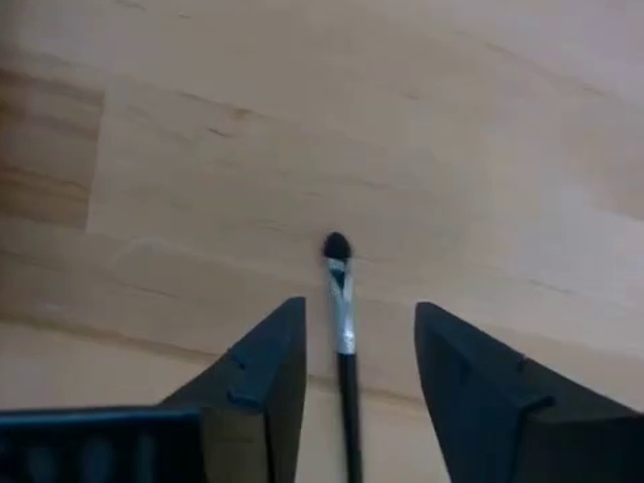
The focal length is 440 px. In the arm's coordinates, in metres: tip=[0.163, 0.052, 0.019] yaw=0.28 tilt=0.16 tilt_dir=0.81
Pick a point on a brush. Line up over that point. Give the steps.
Brush: at (336, 247)
Going straight down, the gripper lands at: (349, 286)
Gap right in the picture ≈ -0.004 m
Gap up in the picture ≈ 0.013 m
Picture right, in the arm's axes = (cos(yaw), sin(yaw)) = (cos(0.28), sin(0.28)) = (0.961, 0.276)
Picture up, in the arm's axes = (-sin(yaw), cos(yaw)) = (-0.276, 0.961)
Move = gap right * picture right + gap up * picture up = -0.004 * (0.961, 0.276) + 0.013 * (-0.276, 0.961) = (-0.007, 0.011) m
New position = tip + move = (0.163, 0.052) + (-0.007, 0.011) = (0.156, 0.063) m
Distance to move = sqrt((-0.007)^2 + 0.011^2) = 0.013 m
Lined up before the move (within 0.02 m)? 0.013 < 0.02, so yes
